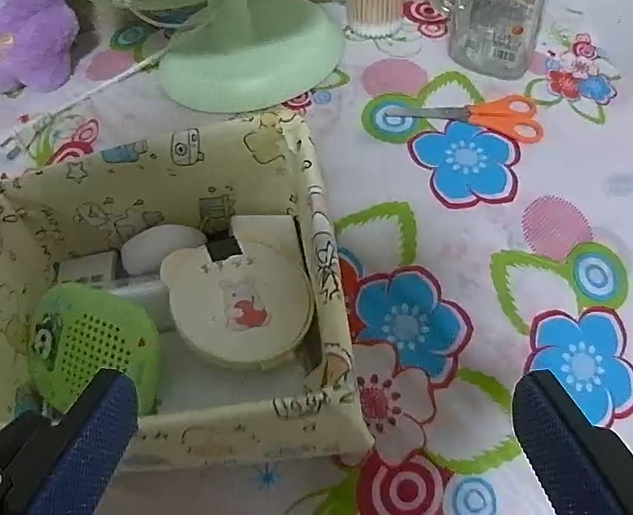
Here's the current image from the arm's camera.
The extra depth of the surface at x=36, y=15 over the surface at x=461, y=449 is fourteen centimetres.
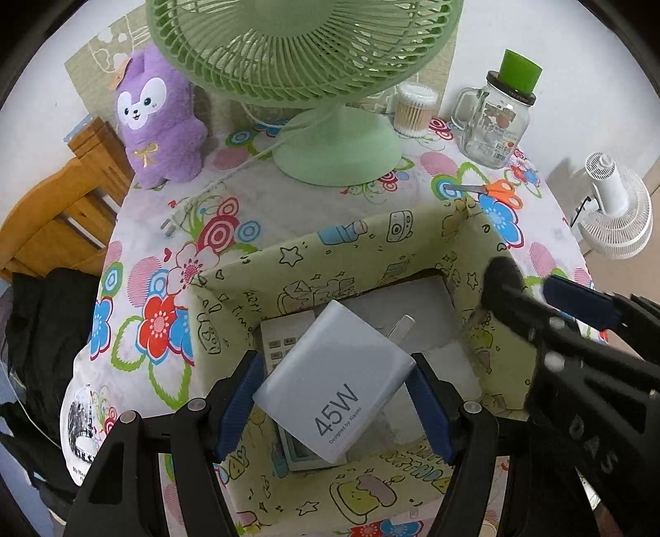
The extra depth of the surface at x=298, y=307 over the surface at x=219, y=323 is five centimetres.
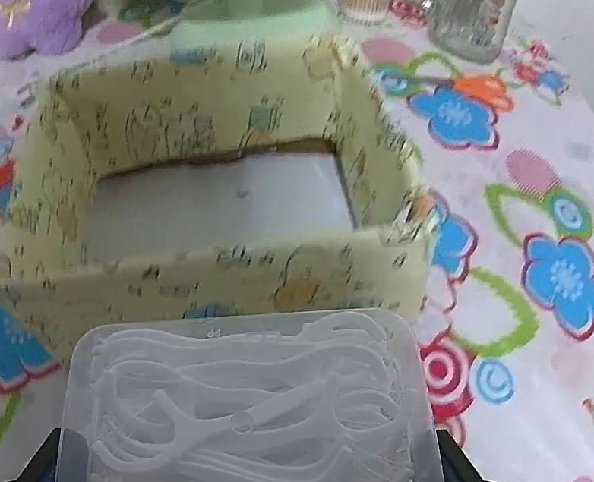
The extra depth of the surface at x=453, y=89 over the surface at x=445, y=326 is fourteen centimetres.
